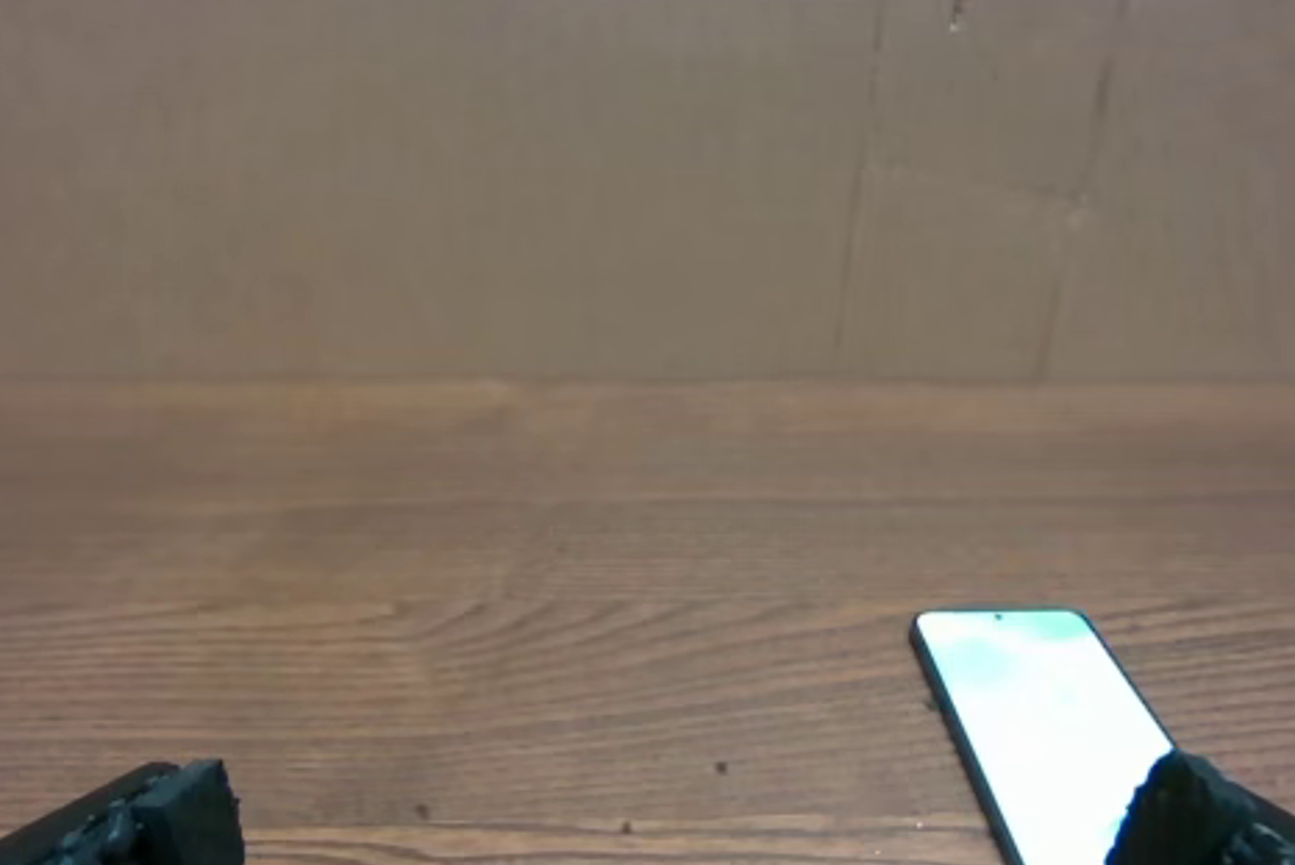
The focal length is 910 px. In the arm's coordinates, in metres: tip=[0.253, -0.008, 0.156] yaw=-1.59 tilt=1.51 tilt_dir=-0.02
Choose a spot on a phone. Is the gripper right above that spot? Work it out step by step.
Phone: pixel (1060, 732)
Spot straight below the gripper: below the image
Gap right in the image ≈ 0.154 m
Gap up in the image ≈ 0.173 m
Image right, in the arm's axes = (cos(yaw), sin(yaw)) = (cos(-1.59), sin(-1.59)) = (-0.019, -1.000)
Image up, in the arm's axes = (-sin(yaw), cos(yaw)) = (1.000, -0.019)
Move = gap right · image right + gap up · image up = 0.154 · (-0.019, -1.000) + 0.173 · (1.000, -0.019) = (0.170, -0.157) m
New position = tip + move = (0.253, -0.008) + (0.170, -0.157) = (0.423, -0.165) m
Distance to move = √(0.170² + (-0.157)²) = 0.231 m
Lined up (within 0.02 m)? 0.231 ≥ 0.02, so no
